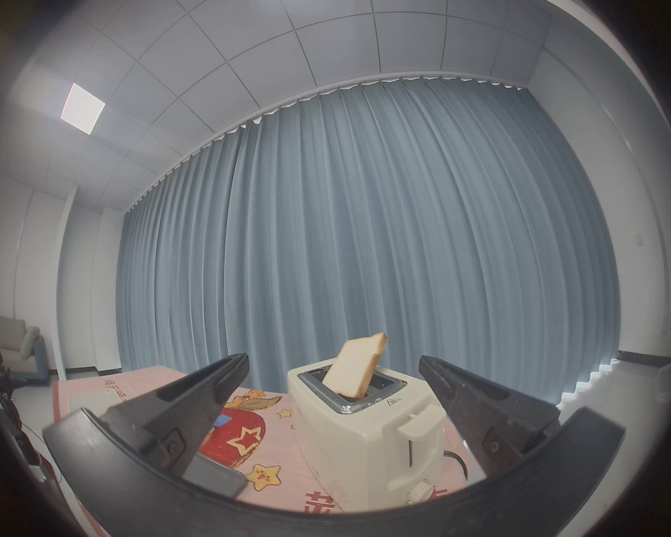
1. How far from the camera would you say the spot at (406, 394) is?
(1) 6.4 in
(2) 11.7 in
(1)
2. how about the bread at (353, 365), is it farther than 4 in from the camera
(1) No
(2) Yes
(2)
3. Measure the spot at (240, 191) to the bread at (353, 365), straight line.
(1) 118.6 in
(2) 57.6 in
(2)
